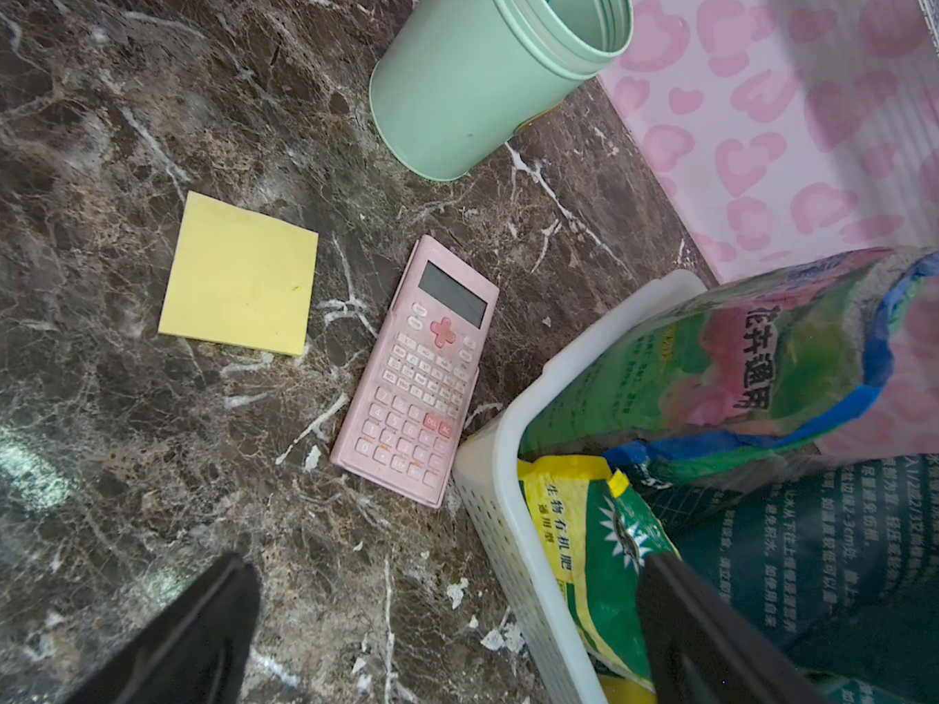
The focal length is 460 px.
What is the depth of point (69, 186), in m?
0.236
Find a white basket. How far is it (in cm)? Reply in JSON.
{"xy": [575, 689], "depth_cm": 22.8}
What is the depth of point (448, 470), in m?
0.313
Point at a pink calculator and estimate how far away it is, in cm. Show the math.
Location: (396, 445)
Edges: (382, 486), (470, 267)
Apparent size = sqrt((470 - 382)^2 + (486 - 267)^2) = 236 px
True size: about 15.9 cm
Depth = focal length * true size / apparent size = 460 * 15.9 / 236 = 31.0 cm
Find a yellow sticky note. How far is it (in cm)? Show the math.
Location: (244, 260)
Edges: (230, 343), (256, 213)
Apparent size = sqrt((256 - 230)^2 + (343 - 213)^2) = 133 px
True size: about 7.5 cm
Depth = focal length * true size / apparent size = 460 * 7.5 / 133 = 25.9 cm
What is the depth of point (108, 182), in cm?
24.6
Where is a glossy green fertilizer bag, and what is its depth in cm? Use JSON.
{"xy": [760, 364], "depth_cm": 20.2}
